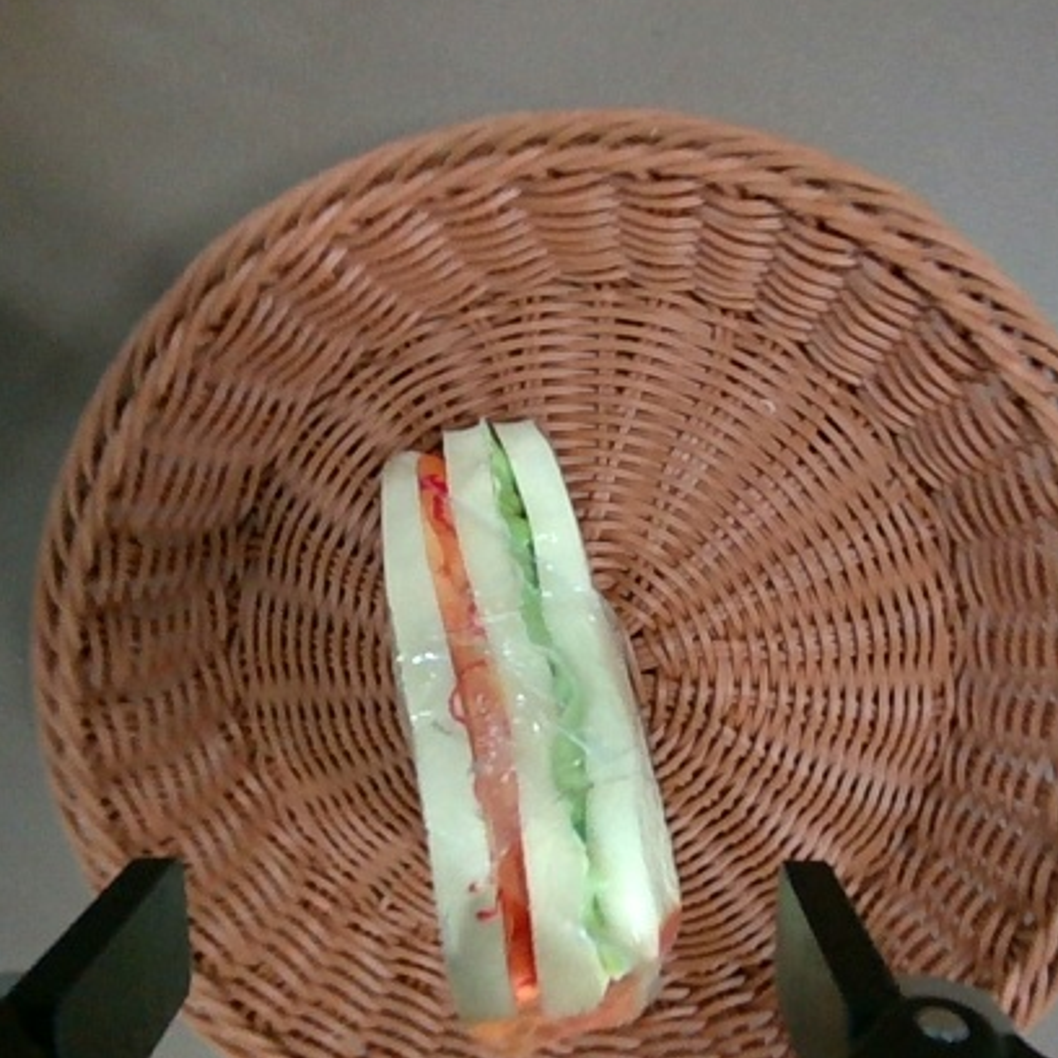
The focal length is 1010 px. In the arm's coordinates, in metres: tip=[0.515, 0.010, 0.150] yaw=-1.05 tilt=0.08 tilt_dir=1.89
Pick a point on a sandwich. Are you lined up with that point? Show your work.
Sandwich: pixel (519, 735)
Going straight down, the gripper lands at: (527, 760)
Error right in the picture: about -0.002 m
Error up in the picture: about 0.004 m
Picture right, in the arm's axes = (cos(yaw), sin(yaw)) = (cos(-1.05), sin(-1.05)) = (0.498, -0.867)
Picture up, in the arm's axes = (-sin(yaw), cos(yaw)) = (0.867, 0.498)
Move = error right * picture right + error up * picture up = -0.002 * (0.498, -0.867) + 0.004 * (0.867, 0.498) = (0.002, 0.004) m
New position = tip + move = (0.515, 0.010) + (0.002, 0.004) = (0.517, 0.014) m
Length of the move = sqrt(0.002^2 + 0.004^2) = 0.004 m
Lined up (within 0.02 m)? 0.004 < 0.02, so yes
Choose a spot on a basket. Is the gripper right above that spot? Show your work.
Basket: pixel (895, 436)
Going straight down, the gripper lands at: (527, 760)
Error right in the picture: about 0.095 m
Error up in the picture: about 0.064 m
Picture right, in the arm's axes = (cos(yaw), sin(yaw)) = (cos(-1.05), sin(-1.05)) = (0.498, -0.867)
Picture up, in the arm's axes = (-sin(yaw), cos(yaw)) = (0.867, 0.498)
Move = error right * picture right + error up * picture up = 0.095 * (0.498, -0.867) + 0.064 * (0.867, 0.498) = (0.103, -0.050) m
New position = tip + move = (0.515, 0.010) + (0.103, -0.050) = (0.618, -0.040) m
Length of the move = sqrt(0.103^2 + (-0.050)^2) = 0.114 m
Lined up (within 0.02 m)? 0.114 >= 0.02, so no
